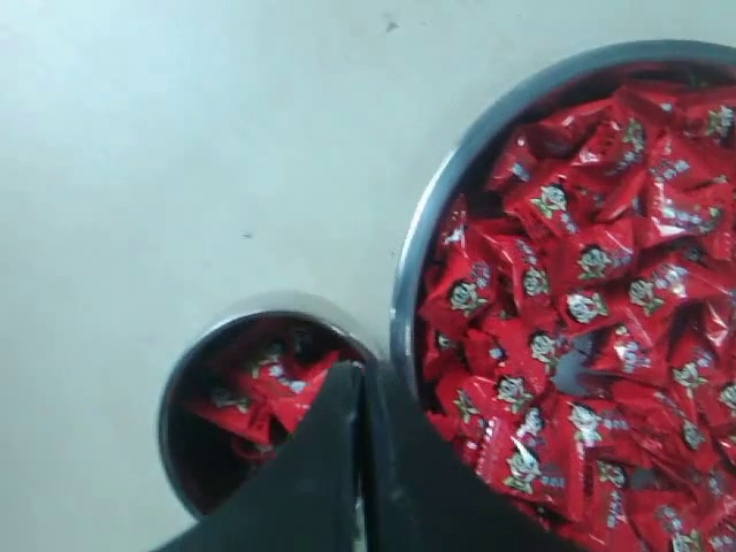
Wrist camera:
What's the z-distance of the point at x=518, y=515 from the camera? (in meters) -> 0.067 meters.
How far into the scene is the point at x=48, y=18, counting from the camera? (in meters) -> 0.240 meters.
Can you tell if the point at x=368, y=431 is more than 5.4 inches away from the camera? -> Nope.
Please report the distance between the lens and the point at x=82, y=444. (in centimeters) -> 23.3 centimeters.
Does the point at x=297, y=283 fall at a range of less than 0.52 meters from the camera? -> Yep.
